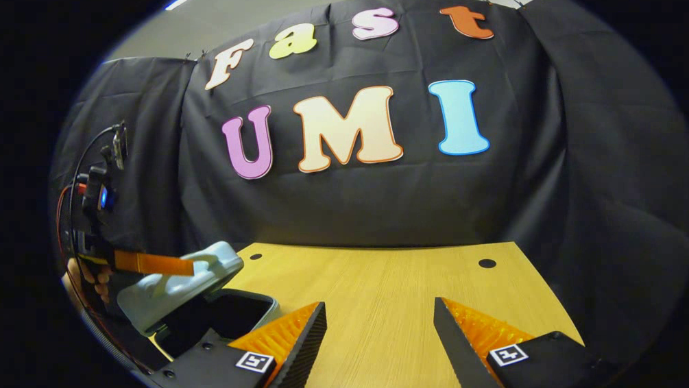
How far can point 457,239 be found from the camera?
701 mm

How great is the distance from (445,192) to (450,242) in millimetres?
212

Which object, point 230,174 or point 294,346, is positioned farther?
point 230,174

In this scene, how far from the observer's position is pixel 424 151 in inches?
26.92

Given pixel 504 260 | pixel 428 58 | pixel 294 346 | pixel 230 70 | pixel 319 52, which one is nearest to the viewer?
pixel 294 346

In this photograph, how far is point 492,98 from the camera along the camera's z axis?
57.7 cm

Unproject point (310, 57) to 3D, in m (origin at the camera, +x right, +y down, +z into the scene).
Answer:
(-0.161, -0.627, 0.721)

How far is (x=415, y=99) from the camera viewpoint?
661mm

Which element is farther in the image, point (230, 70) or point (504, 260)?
point (230, 70)

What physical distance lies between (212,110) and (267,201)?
599 millimetres

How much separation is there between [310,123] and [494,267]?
2.672 ft

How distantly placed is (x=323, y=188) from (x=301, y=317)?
2.207ft

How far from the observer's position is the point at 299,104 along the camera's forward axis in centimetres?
74.6

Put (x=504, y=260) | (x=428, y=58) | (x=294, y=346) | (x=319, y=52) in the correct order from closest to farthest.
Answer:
(x=294, y=346), (x=504, y=260), (x=428, y=58), (x=319, y=52)

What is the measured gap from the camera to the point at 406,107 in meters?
0.673

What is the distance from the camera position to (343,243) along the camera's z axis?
32.13 inches

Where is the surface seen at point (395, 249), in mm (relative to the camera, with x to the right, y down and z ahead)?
(178, 222, 737)

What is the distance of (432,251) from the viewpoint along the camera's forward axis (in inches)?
26.68

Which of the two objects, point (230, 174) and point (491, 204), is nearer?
point (491, 204)

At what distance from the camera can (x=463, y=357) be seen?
65mm

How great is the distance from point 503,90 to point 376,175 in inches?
24.08

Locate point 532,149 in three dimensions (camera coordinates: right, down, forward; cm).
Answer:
(67.3, -20.7, 56.6)

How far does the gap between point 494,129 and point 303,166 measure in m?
0.699
